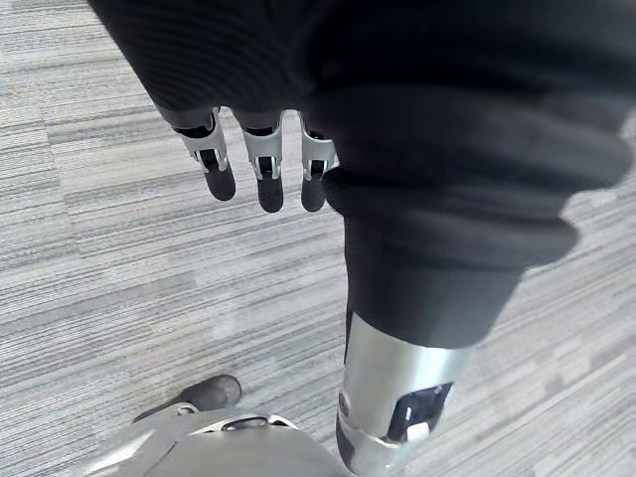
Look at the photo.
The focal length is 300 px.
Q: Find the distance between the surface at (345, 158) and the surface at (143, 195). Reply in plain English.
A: Straight line: 57.3 centimetres.
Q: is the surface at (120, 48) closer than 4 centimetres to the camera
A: No
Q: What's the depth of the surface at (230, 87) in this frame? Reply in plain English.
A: Maybe 6.9 centimetres.
